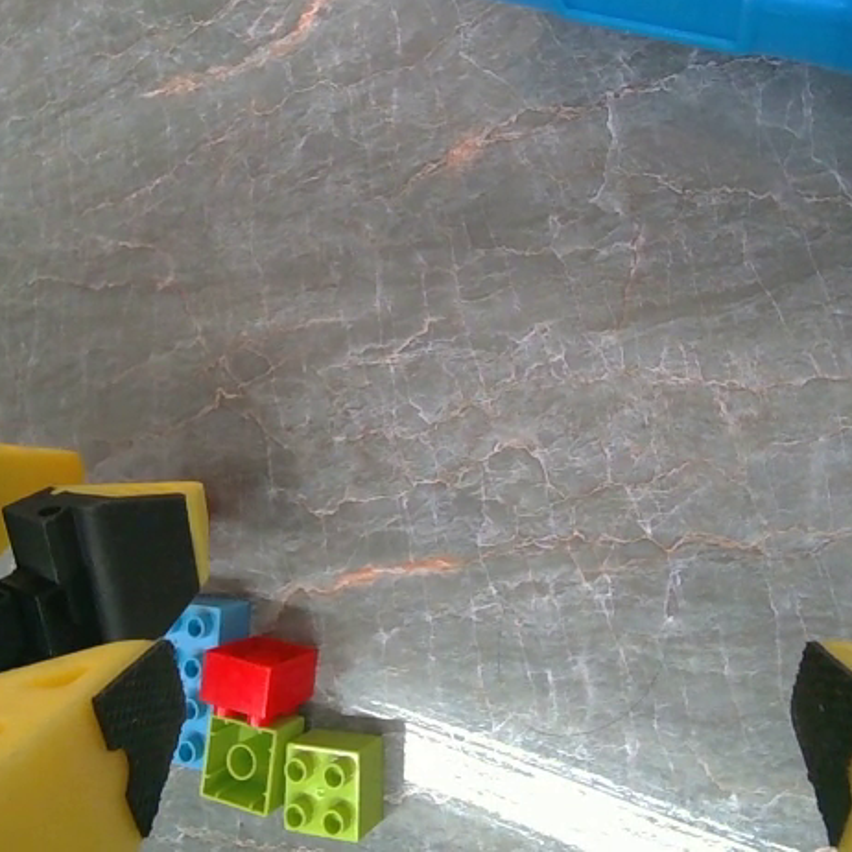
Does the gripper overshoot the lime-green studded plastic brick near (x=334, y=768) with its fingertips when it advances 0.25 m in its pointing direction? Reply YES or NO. YES
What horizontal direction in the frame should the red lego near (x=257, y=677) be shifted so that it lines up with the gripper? right
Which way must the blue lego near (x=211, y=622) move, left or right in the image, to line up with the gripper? right
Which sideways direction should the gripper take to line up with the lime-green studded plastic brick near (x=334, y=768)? left
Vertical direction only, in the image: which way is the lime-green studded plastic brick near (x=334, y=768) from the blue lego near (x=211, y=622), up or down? down
